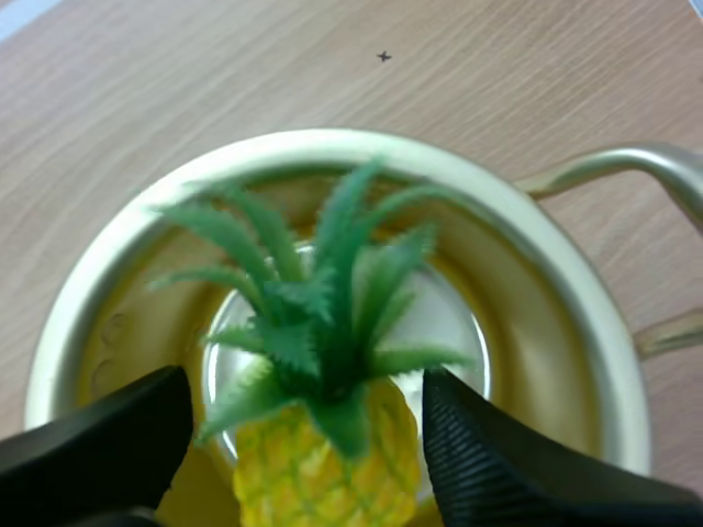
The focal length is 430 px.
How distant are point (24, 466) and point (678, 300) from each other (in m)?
0.215

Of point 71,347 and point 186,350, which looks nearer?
point 71,347

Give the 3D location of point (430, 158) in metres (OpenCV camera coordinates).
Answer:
(0.019, -0.027, 0.106)

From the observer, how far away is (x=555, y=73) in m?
0.178

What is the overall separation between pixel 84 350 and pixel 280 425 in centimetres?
6.4

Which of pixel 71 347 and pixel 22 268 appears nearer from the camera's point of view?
pixel 71 347

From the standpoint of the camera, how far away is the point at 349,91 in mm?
183

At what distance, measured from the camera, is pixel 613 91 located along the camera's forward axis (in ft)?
0.579

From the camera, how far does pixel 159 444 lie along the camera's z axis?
0.099 m

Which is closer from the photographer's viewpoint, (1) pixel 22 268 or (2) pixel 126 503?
(2) pixel 126 503

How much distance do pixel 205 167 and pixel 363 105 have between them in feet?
0.304

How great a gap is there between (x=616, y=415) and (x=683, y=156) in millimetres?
128

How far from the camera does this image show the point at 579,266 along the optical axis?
102 mm

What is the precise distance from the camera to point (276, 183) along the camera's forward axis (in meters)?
0.116

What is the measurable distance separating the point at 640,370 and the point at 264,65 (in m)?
0.178

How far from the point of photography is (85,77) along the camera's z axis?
0.189 meters

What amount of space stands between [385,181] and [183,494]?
0.452 feet

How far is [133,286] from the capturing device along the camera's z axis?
0.125m

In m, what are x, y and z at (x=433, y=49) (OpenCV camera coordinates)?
(0.034, -0.093, 0.181)

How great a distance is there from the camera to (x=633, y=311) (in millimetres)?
176

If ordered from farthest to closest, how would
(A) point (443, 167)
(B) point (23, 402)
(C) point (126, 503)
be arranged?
1. (B) point (23, 402)
2. (A) point (443, 167)
3. (C) point (126, 503)

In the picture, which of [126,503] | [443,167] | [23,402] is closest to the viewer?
[126,503]

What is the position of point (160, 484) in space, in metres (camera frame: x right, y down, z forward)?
(-0.046, 0.051, 0.099)
